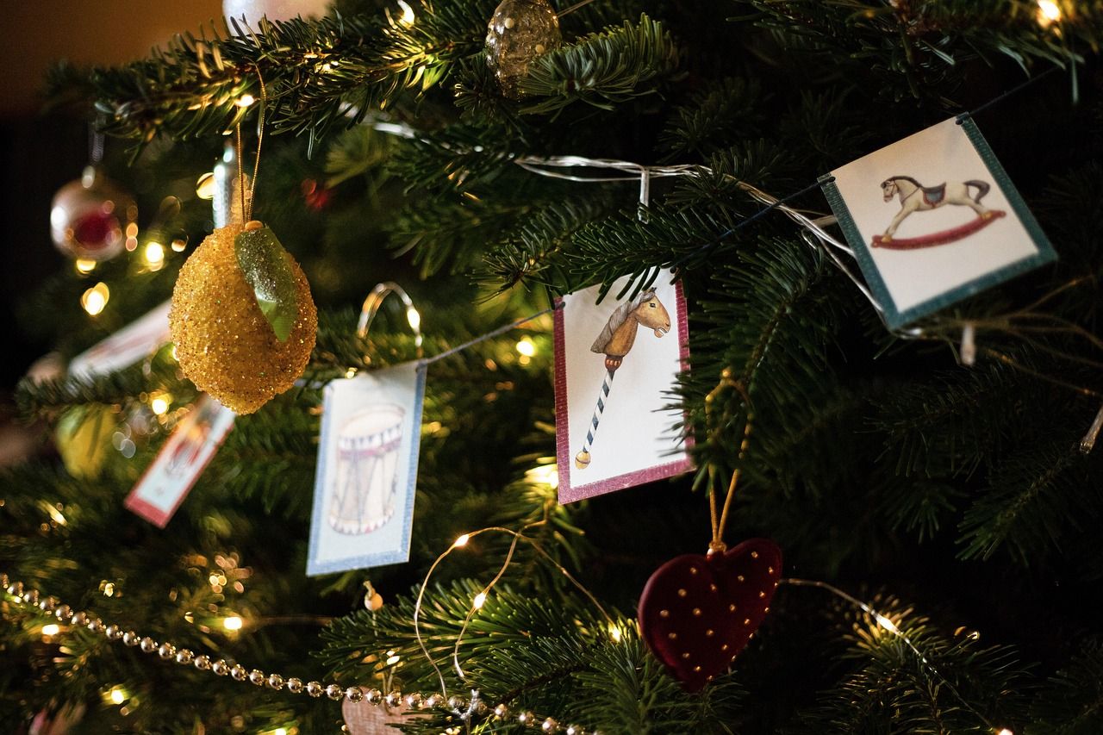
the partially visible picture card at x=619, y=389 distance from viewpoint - 53.7cm.
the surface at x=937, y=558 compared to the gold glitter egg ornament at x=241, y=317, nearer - The gold glitter egg ornament at x=241, y=317.
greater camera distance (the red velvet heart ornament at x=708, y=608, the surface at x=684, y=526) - The surface at x=684, y=526.
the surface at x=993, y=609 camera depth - 59.1cm.
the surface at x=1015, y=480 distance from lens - 51.2cm.
